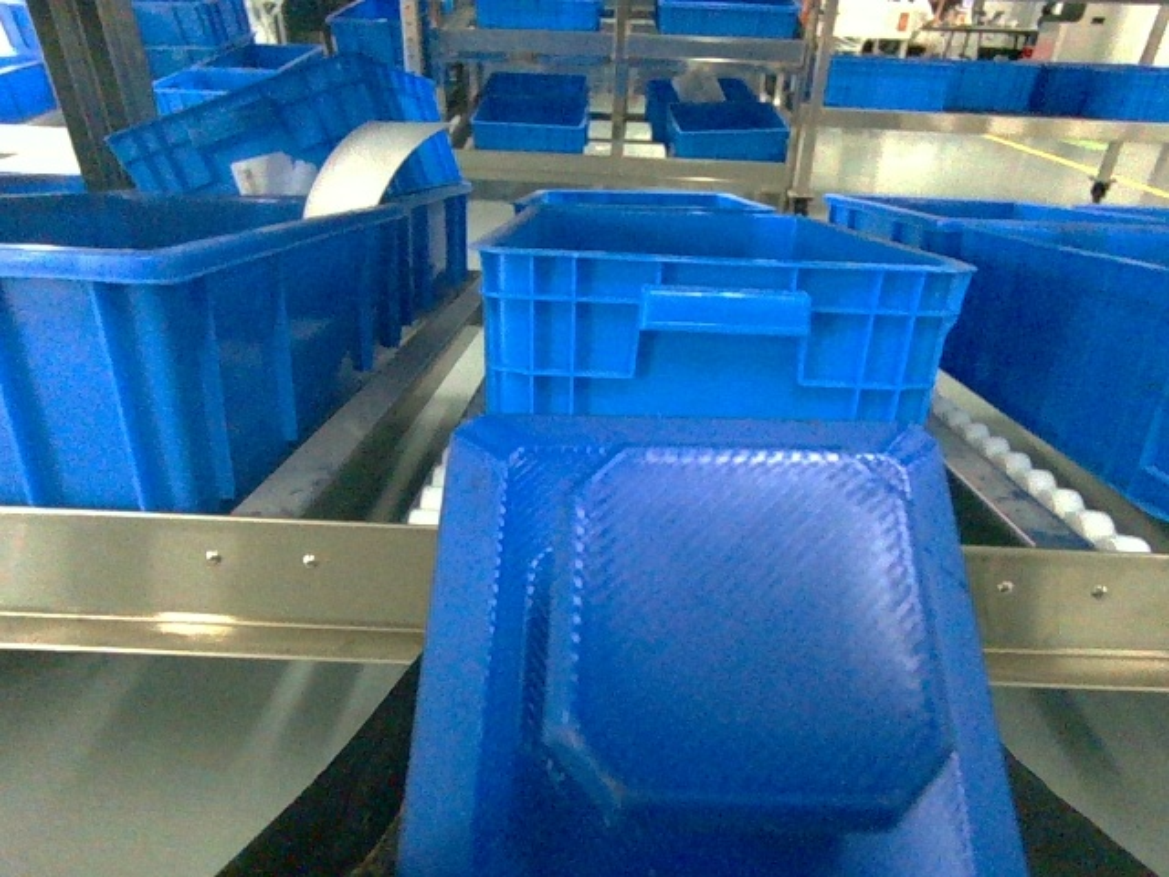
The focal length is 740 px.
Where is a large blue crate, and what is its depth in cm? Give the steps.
Pixel: (623, 311)
Edges: (485, 307), (954, 318)
Size in the image = √((954 - 485)² + (318 - 307)²) = 469 px
True size ≈ 29.8 cm
Distance = focal length × true size / size in the image = 740 × 29.8 / 469 = 47.0 cm
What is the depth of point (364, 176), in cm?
76.6
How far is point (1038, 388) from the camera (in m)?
0.653
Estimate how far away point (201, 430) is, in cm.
43.7
